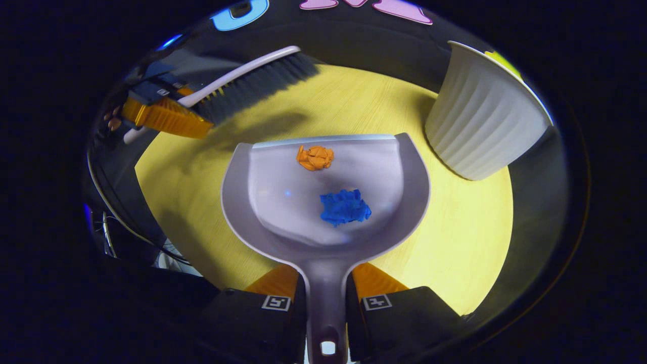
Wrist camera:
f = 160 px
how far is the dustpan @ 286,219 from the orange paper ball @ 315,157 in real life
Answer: ~80 millimeters
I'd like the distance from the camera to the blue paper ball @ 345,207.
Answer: ~153 millimeters
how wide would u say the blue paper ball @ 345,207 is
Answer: ~44 millimeters
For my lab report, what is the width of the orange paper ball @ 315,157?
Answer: ~40 millimeters
